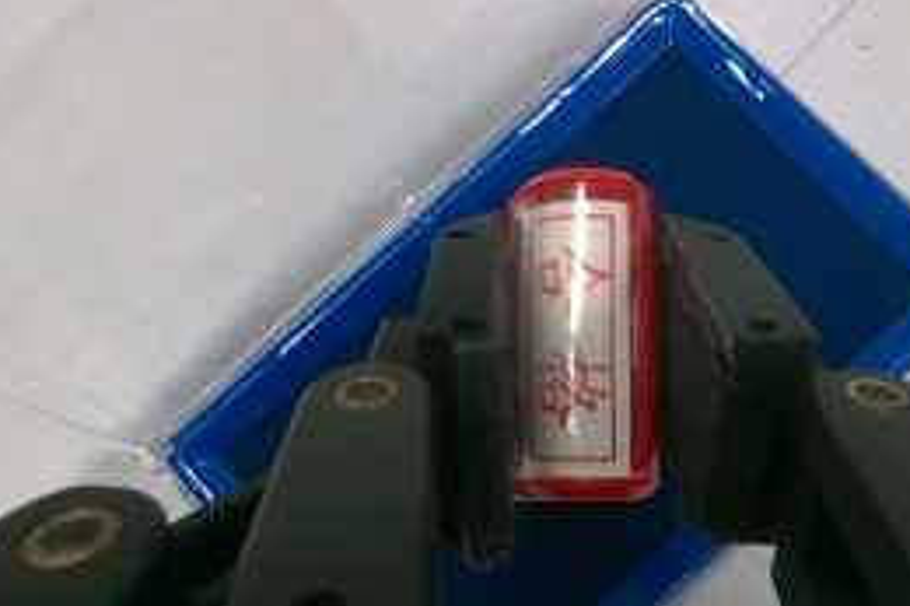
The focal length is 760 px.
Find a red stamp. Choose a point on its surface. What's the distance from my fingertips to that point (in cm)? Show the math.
Where the fingertips would meet: at (562, 321), depth ≈ 10.8 cm
Red stamp: at (582, 341), depth ≈ 10.2 cm
Ahead = object depth − fingertip depth = 10.2 − 10.8 = -0.6 cm
Right of the fingertips ≈ 0.3 cm
Down from the fingertips ≈ 0.3 cm
Distance = √(ahead² + right² + down²) = √((-0.6)² + 0.3² + 0.3²) = 0.7 cm
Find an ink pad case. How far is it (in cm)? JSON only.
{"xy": [838, 264], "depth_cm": 13.9}
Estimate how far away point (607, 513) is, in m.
0.136
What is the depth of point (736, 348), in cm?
8.1
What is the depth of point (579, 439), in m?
0.103
